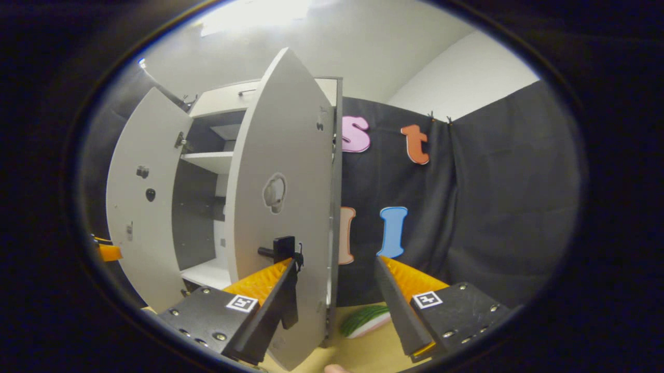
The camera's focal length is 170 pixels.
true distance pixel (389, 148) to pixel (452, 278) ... 891 millimeters
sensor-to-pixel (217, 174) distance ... 576 millimeters
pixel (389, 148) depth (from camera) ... 798 millimeters
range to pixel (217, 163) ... 430 millimeters
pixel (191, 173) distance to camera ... 415 millimeters
